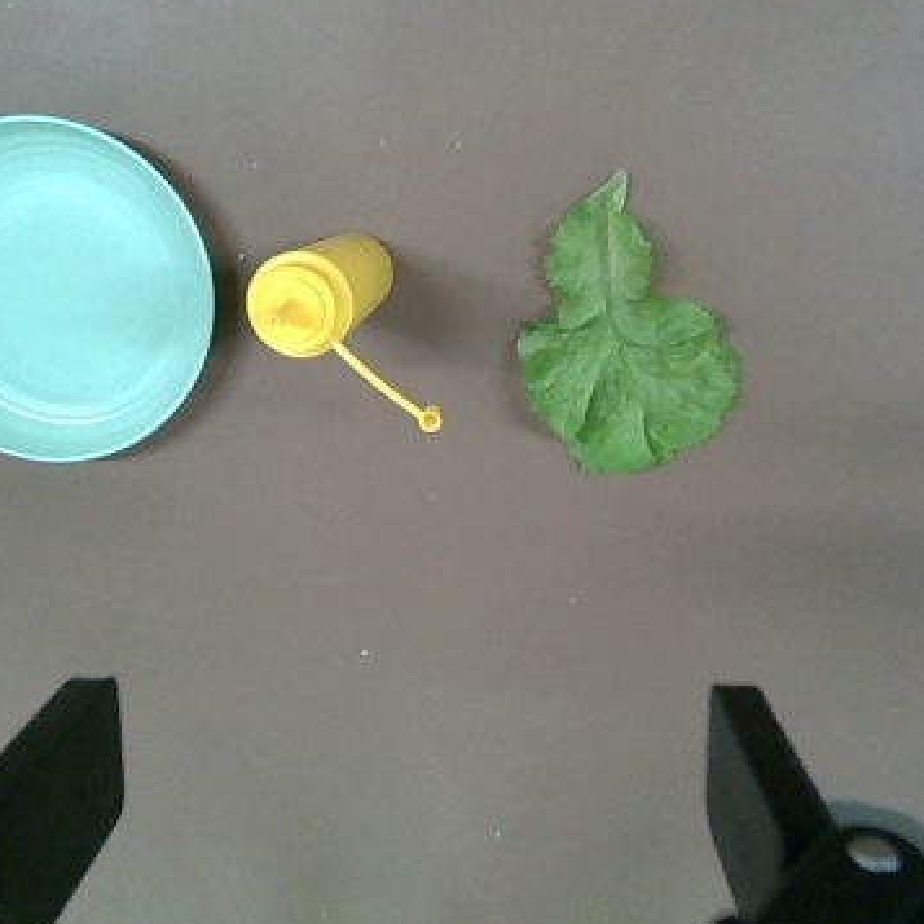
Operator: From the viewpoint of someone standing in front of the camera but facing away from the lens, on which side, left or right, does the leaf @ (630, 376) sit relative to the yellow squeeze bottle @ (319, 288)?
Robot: right
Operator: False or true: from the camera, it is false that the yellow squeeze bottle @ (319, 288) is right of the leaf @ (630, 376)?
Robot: true
